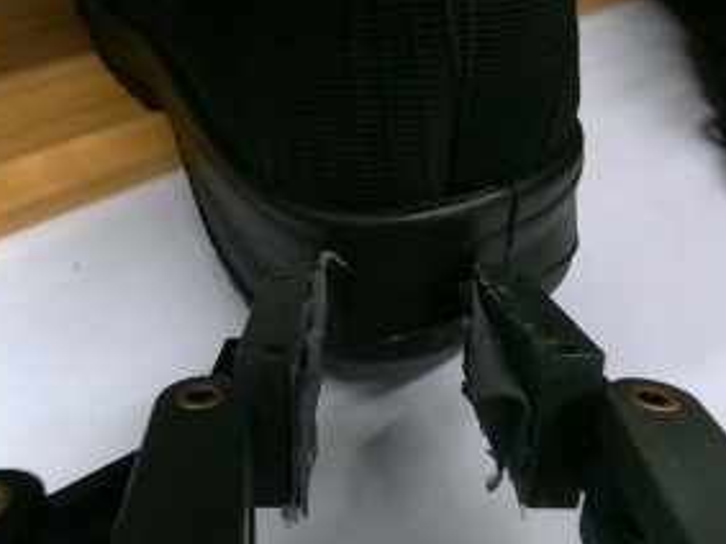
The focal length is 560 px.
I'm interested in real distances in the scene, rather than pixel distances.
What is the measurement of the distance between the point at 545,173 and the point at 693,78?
0.172 m

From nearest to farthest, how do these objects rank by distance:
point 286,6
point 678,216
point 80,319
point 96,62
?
point 286,6
point 80,319
point 678,216
point 96,62

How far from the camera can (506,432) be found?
7.9 cm

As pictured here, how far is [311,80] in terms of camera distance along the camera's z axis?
89 millimetres

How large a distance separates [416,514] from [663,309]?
9.0 centimetres

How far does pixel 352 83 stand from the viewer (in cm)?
8.8

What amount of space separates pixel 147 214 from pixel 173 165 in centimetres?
2.1

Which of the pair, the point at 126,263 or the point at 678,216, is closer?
the point at 126,263

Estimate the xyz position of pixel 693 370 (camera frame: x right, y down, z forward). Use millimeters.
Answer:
(83, 25, 141)

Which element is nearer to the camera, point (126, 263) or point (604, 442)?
point (604, 442)

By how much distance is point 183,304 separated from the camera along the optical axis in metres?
0.148

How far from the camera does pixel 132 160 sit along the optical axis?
171 mm

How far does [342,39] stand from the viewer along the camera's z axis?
0.087m

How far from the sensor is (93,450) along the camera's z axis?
12.1 centimetres

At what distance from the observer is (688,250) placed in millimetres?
168

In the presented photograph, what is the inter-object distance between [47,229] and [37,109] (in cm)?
5.8

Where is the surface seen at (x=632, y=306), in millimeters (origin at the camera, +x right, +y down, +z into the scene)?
(73, 10, 153)

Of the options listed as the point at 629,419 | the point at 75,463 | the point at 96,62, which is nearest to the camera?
the point at 629,419

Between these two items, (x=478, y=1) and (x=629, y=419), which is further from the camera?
(x=478, y=1)

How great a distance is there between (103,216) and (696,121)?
21.0cm

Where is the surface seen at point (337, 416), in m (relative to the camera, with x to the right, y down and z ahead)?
(-0.006, 0.034, 0.129)

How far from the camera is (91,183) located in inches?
6.54
